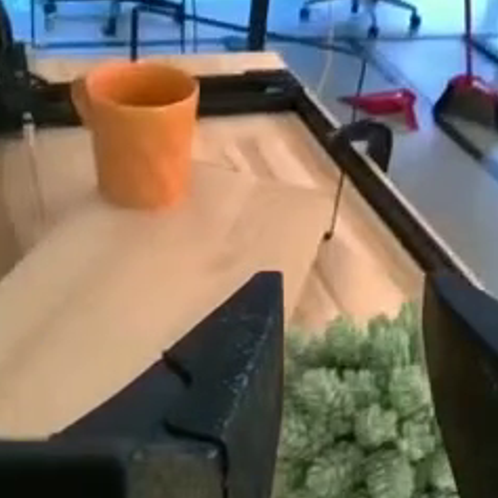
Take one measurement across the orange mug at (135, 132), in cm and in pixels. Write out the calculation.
Actual size ≈ 12.0 cm
Opposite edges: (135, 64), (135, 206)
Apparent size = 206 − 64 = 142 px
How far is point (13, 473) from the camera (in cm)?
3.5
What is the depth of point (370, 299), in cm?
56.7
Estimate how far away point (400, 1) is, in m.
3.444
